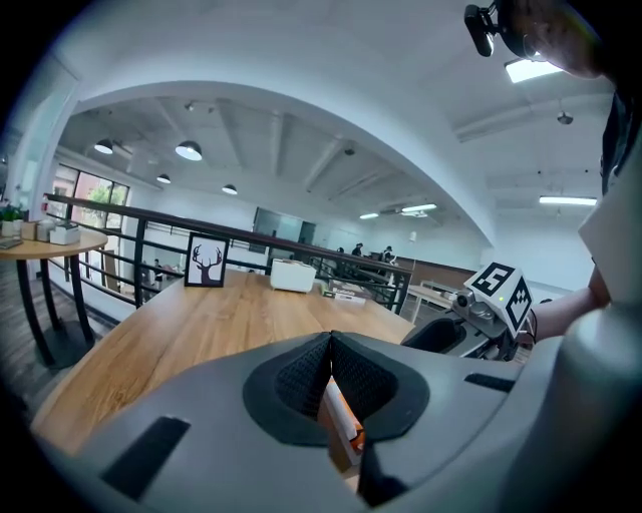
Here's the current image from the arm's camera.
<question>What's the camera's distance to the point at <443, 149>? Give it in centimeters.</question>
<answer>170.8 centimeters</answer>
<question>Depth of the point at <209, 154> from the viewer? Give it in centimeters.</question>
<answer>402.3 centimeters</answer>
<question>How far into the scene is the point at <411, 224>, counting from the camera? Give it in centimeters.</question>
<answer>527.7 centimeters</answer>
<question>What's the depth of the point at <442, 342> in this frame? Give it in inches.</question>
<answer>7.9 inches</answer>
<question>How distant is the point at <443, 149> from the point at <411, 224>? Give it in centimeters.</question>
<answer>386.8 centimeters</answer>
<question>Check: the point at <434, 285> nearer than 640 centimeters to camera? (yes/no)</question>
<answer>Yes</answer>
